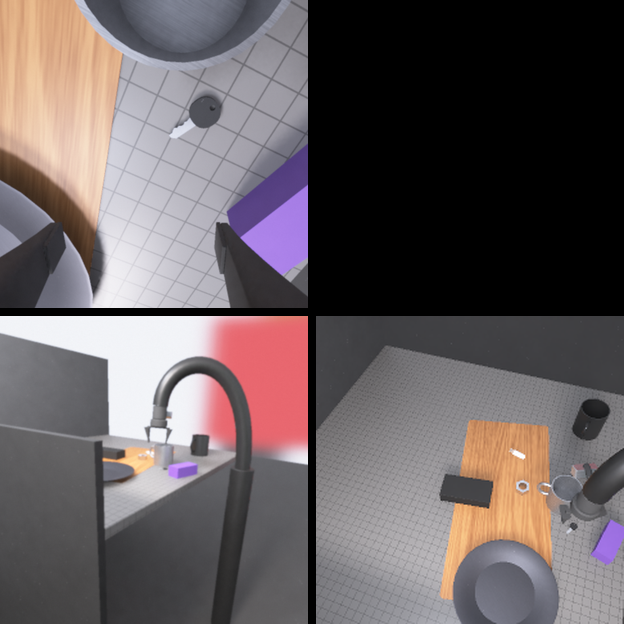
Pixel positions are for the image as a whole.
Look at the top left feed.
The forward distance from the fingertips along the approach axis to the plate is 109 millimeters.
To aim the arm at the key, jog it 33 millimeters to the right and 24 millimeters up.
For the fingers to line up with the plate, the hand should shift 132 millimeters to the left.
Along the tool axis, the key sits beyond the tool tip by 102 millimeters.
